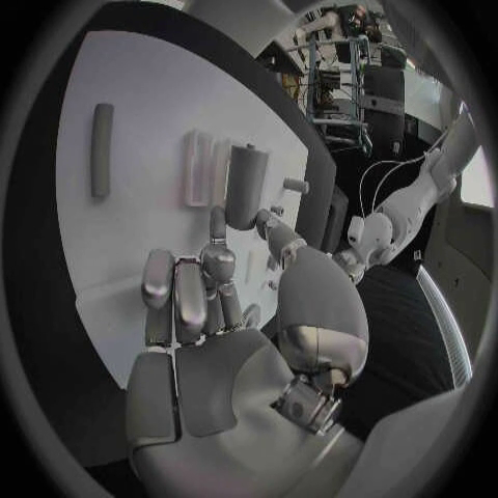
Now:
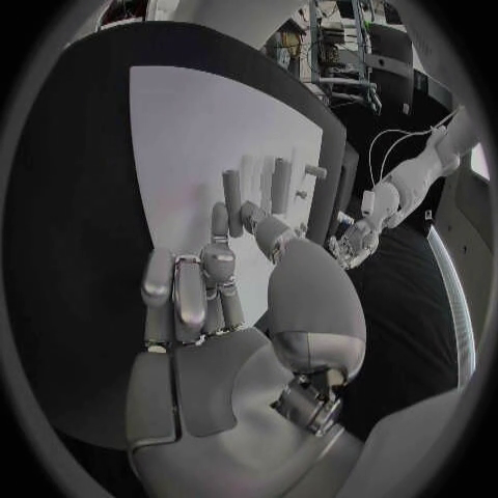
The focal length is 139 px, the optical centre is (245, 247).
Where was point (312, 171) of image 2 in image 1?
[293, 185]
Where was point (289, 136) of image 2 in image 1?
[263, 136]
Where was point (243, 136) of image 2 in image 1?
[192, 111]
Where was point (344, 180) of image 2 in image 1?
[333, 219]
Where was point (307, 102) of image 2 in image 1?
[290, 111]
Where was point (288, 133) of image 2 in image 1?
[262, 131]
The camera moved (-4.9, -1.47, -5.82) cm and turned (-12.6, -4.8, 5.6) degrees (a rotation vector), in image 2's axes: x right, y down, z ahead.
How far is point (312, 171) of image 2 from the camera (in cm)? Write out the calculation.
In image 1: (293, 185)
Lens distortion: too large to triangulate
Estimated depth ≈ 24.3 cm
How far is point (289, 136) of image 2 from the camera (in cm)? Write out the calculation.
In image 1: (263, 136)
Lens distortion: too large to triangulate
Estimated depth ≈ 19.4 cm
